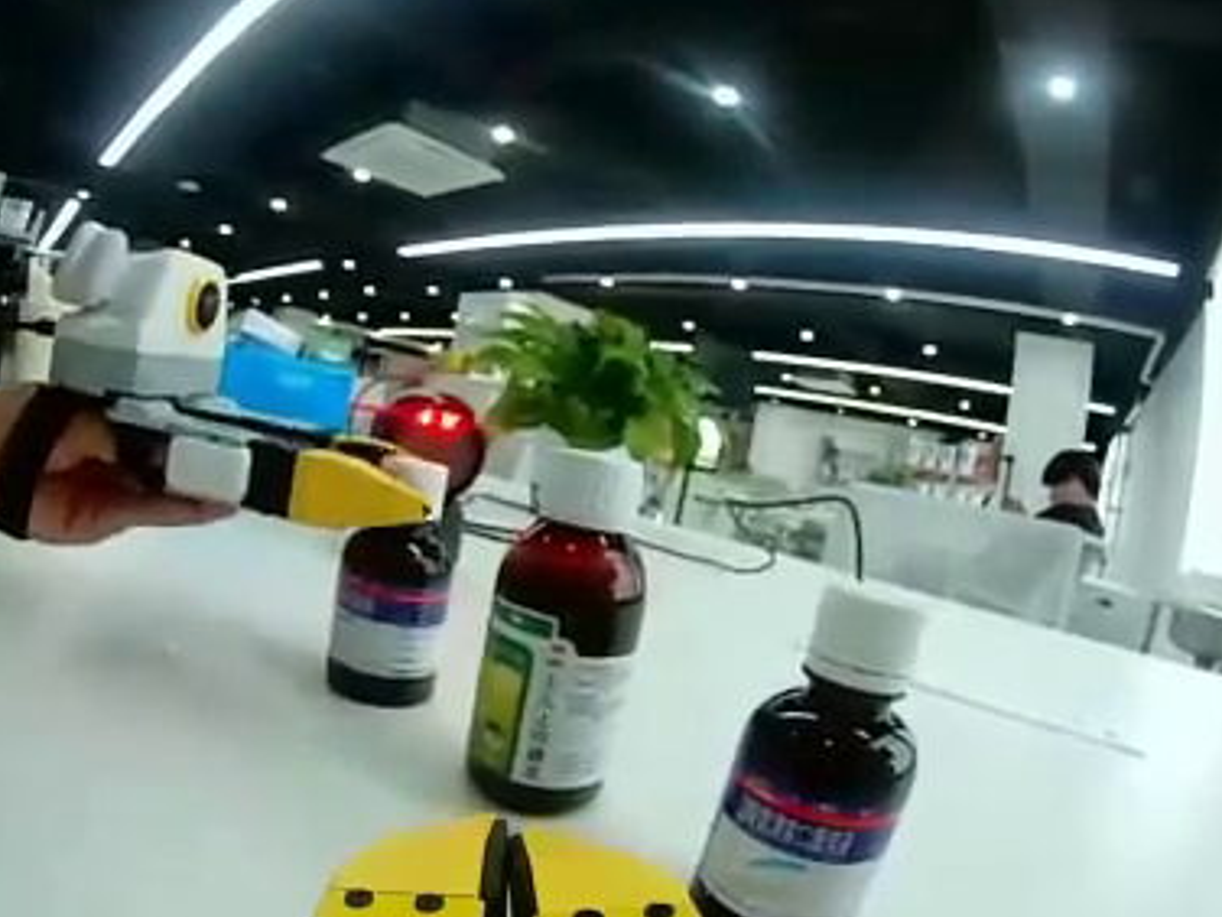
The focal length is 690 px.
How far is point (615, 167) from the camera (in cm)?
392.1
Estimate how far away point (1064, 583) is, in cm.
84.9
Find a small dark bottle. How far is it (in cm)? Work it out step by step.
Location: (394, 570)
Edges: (377, 705), (412, 457)
Size in pixels = sqrt((412 - 377)^2 + (705 - 457)^2) = 250 px
Actual size: about 10.1 cm
Depth = focal length * actual size / size in pixels = 690 * 10.1 / 250 = 27.9 cm
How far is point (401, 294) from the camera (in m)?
5.45
